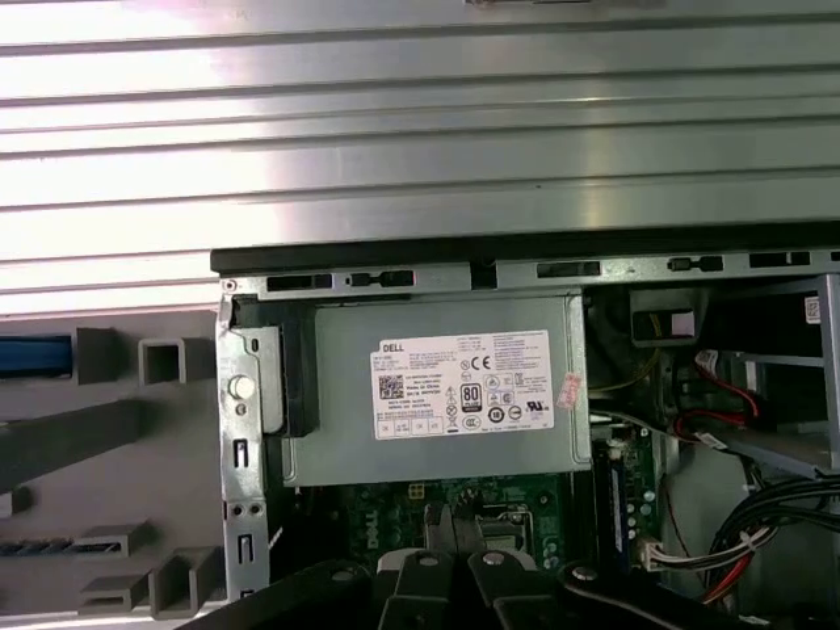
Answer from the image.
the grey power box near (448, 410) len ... 114 mm
